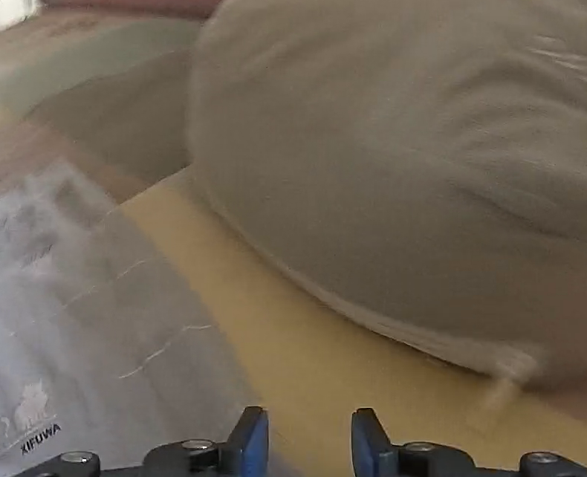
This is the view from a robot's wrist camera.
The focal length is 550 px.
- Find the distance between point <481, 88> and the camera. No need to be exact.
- 194 millimetres
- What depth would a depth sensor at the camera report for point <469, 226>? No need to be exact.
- 180 millimetres
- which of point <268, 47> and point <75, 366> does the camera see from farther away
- point <268, 47>
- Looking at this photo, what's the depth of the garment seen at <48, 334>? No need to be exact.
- 225 millimetres
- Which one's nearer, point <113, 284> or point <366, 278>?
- point <366, 278>
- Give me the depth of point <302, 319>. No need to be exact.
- 226 millimetres
